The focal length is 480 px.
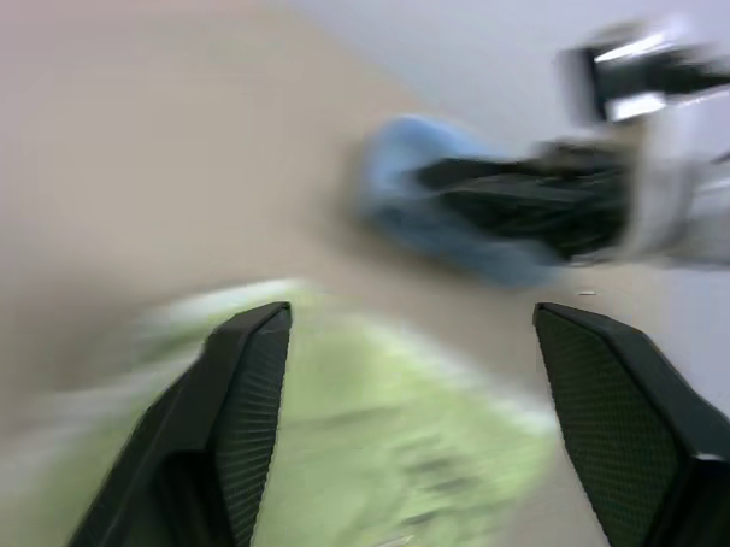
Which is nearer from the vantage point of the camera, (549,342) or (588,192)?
(549,342)

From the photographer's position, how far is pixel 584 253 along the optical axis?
0.247 meters

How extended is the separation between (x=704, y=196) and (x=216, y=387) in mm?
252

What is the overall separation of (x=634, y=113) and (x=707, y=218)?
71mm

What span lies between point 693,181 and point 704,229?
33 millimetres

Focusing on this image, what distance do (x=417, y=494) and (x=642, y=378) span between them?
18.8 centimetres

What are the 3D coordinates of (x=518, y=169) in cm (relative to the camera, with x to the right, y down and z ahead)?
(8.6, -5.9, 26.7)

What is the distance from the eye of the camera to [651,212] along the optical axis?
230mm

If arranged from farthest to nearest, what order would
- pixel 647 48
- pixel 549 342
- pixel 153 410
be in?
pixel 647 48
pixel 549 342
pixel 153 410

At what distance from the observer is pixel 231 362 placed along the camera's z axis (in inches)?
2.77

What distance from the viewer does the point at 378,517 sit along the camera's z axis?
0.696ft

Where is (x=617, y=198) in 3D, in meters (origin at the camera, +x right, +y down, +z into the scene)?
(0.122, -0.037, 0.230)

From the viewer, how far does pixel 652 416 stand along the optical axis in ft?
0.206

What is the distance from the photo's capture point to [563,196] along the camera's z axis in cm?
23.7

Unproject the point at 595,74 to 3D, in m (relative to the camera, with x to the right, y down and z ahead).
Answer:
(0.103, -0.089, 0.211)

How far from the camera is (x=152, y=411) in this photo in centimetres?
6.4

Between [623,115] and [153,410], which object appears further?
[623,115]

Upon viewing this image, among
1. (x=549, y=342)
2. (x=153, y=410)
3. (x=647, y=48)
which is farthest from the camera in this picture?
(x=647, y=48)

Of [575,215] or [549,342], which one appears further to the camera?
[575,215]

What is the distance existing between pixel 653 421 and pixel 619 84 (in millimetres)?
194

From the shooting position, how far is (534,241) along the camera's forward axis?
0.252 m

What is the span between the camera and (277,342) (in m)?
0.093

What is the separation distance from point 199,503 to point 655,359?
68 mm
